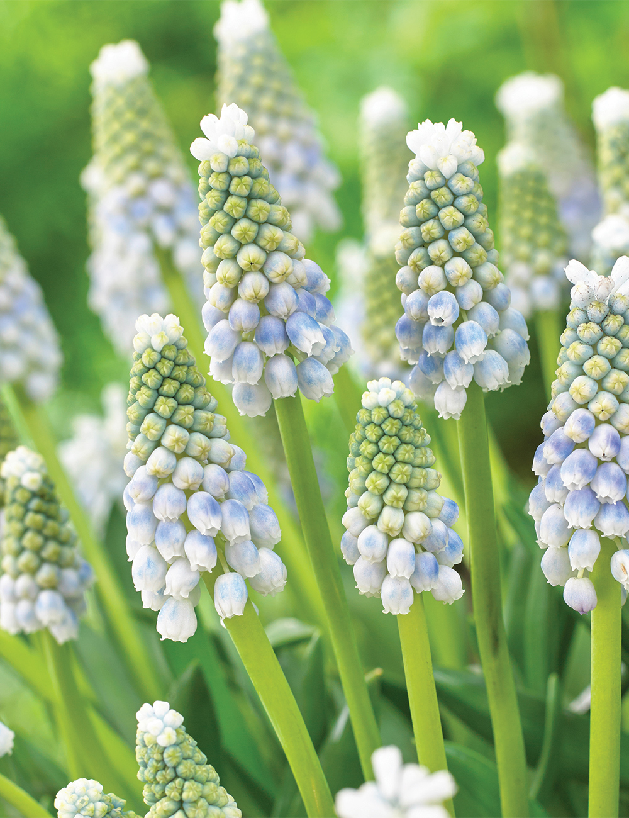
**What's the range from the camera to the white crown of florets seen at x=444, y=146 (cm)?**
It's 18.5 centimetres away.

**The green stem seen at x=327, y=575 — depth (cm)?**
That's 19.6 centimetres.

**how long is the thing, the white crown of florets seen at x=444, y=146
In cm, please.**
close to 1.1 centimetres

